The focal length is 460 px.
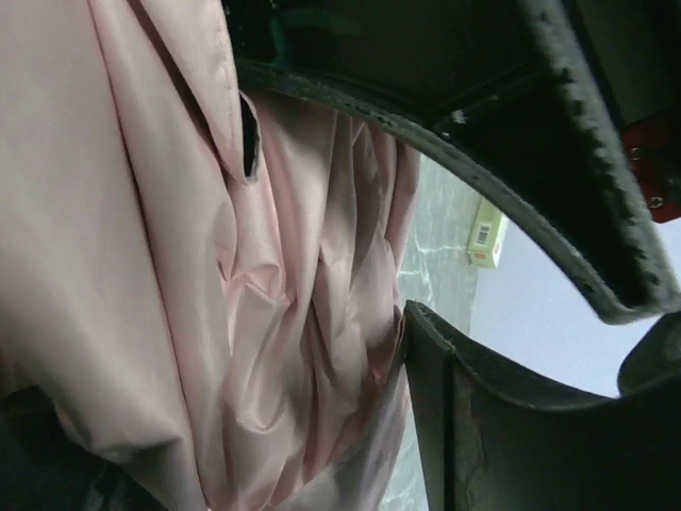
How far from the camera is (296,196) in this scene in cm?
9.1

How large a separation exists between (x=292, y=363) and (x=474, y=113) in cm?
6.5

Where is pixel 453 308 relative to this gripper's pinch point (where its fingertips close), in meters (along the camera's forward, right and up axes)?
(0.439, 0.152, -0.049)

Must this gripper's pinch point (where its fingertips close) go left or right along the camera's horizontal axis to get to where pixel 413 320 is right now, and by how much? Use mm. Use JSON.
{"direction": "right", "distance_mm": 29}

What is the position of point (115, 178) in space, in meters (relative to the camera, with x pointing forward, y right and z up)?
(0.065, -0.032, 0.011)

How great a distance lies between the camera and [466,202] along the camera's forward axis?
54.4cm

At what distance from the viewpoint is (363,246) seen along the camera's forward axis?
0.116 m

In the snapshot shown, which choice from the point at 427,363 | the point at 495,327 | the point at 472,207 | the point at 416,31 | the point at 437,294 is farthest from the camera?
the point at 495,327

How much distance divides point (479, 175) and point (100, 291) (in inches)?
2.22

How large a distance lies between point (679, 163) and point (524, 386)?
0.132ft

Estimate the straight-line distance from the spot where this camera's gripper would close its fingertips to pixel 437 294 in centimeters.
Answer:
36.5

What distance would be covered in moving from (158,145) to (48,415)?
0.130 feet

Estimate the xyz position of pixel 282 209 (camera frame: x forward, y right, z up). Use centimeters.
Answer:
(9.3, -1.2, 0.9)

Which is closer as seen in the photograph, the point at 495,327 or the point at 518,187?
the point at 518,187

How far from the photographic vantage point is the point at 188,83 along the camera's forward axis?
6.6cm

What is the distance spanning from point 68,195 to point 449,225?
17.81 inches

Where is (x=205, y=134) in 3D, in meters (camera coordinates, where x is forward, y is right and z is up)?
(0.071, -0.021, 0.019)

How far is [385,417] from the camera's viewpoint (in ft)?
0.397

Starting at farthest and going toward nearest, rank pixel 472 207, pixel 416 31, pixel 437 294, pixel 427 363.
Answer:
pixel 472 207
pixel 437 294
pixel 427 363
pixel 416 31

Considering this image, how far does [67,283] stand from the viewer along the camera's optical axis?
2.42 inches

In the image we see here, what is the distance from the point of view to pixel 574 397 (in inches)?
2.75

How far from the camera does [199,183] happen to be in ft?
0.233

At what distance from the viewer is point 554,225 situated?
6.6cm

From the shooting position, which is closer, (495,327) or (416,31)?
(416,31)

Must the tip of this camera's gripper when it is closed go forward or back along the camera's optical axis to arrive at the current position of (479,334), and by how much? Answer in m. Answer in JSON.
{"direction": "forward", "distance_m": 0.581}

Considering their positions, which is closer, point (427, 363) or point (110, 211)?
point (110, 211)

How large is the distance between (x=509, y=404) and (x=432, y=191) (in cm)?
36.0
